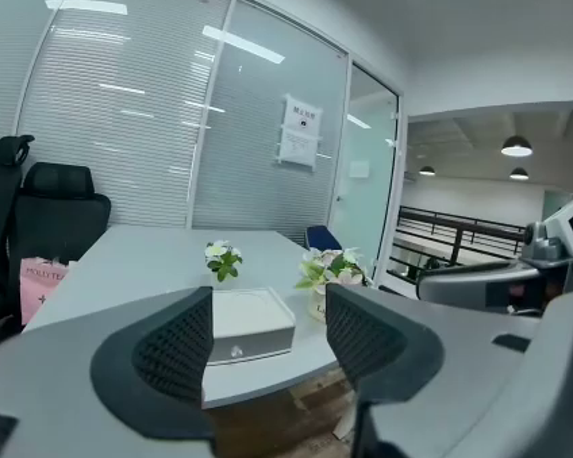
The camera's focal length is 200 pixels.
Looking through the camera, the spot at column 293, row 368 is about 14.5 inches away.
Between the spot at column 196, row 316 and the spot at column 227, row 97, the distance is 50.7 inches.
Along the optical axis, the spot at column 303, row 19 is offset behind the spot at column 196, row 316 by 38.6 inches.
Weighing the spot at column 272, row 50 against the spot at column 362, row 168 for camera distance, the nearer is the spot at column 272, row 50.
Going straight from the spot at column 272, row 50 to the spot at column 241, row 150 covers 30.2 inches.
